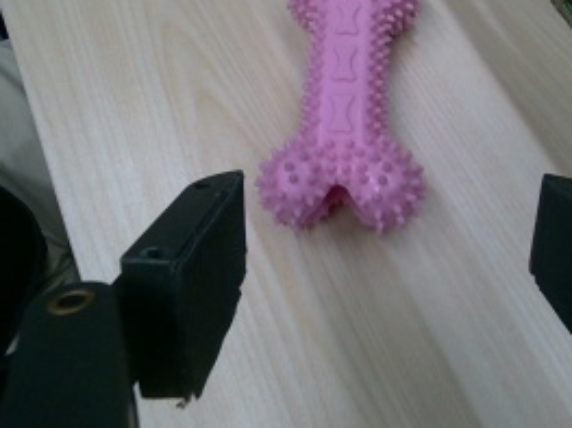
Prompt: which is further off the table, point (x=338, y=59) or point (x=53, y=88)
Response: point (x=338, y=59)

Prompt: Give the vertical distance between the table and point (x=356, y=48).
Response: 2.7 cm

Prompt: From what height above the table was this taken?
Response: 17.8 cm

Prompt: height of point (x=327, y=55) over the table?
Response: 2.7 cm

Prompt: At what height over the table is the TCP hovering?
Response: 7.0 cm

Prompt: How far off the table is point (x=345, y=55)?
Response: 2.8 cm

